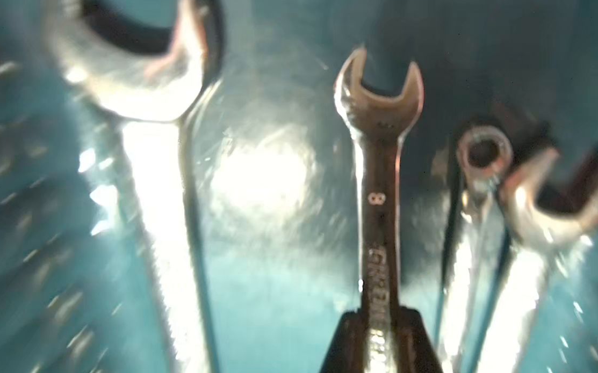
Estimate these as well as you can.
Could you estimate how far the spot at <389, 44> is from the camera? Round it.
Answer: Roughly 8 cm from the viewpoint.
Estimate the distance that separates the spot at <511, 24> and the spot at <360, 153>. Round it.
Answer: My estimate is 4 cm.
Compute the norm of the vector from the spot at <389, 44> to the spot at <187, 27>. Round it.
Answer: approx 4 cm
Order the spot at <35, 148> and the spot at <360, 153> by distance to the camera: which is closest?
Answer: The closer one is the spot at <360, 153>.
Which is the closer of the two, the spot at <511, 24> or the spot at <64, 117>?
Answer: Looks like the spot at <511, 24>.
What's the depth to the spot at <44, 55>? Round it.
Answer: The depth is 9 cm.
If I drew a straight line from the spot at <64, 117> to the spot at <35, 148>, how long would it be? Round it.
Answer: roughly 1 cm
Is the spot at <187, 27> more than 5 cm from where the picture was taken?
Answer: yep
